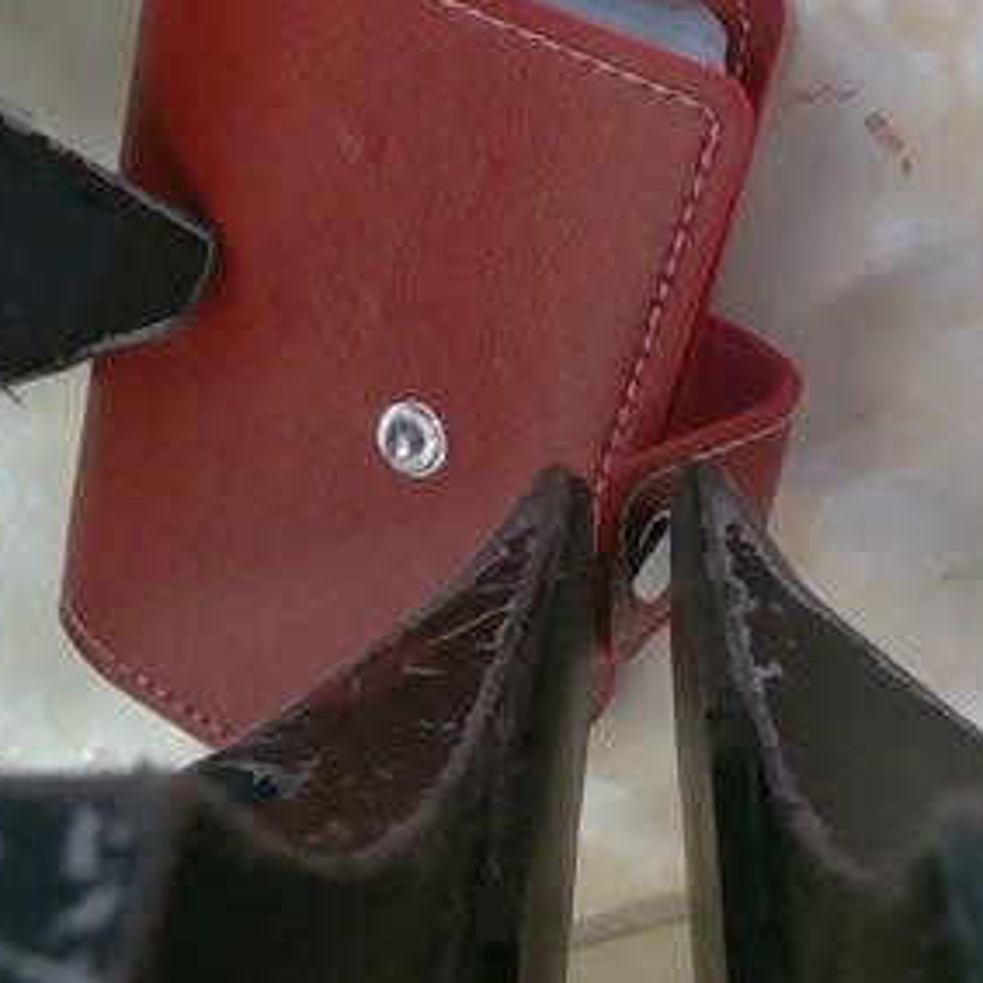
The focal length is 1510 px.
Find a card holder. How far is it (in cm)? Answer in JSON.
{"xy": [449, 81], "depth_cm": 15.4}
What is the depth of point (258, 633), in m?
0.181
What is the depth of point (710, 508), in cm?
12.9
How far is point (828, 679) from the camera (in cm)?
9.1
